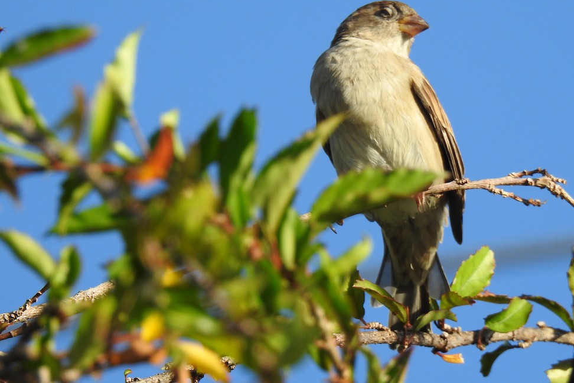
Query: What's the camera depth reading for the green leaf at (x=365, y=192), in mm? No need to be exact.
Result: 460 mm
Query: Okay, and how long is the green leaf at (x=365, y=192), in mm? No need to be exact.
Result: 53 mm
